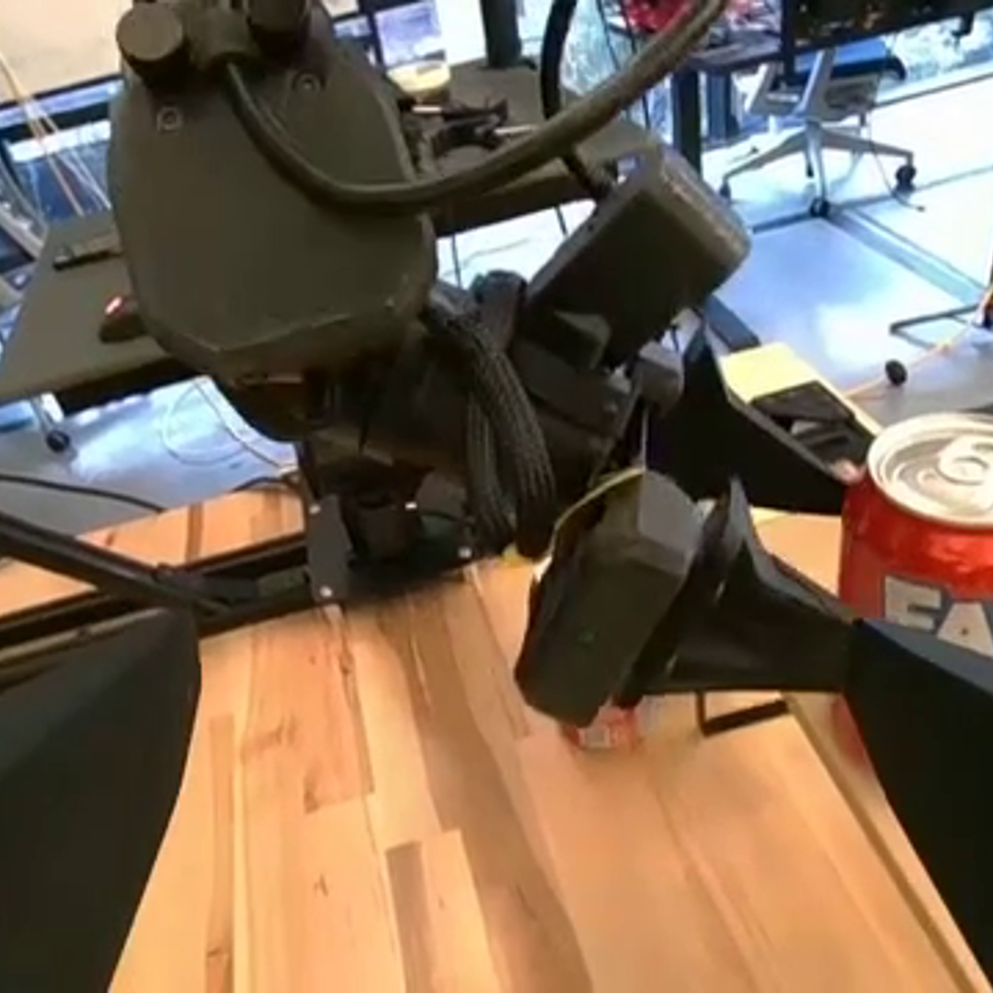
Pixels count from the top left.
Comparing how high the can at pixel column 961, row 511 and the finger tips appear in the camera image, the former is higher.
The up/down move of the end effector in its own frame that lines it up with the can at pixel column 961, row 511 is 4 centimetres down.
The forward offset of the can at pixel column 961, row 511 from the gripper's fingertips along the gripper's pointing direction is 14 centimetres.
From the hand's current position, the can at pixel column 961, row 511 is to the right.
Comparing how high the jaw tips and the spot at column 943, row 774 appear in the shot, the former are higher.
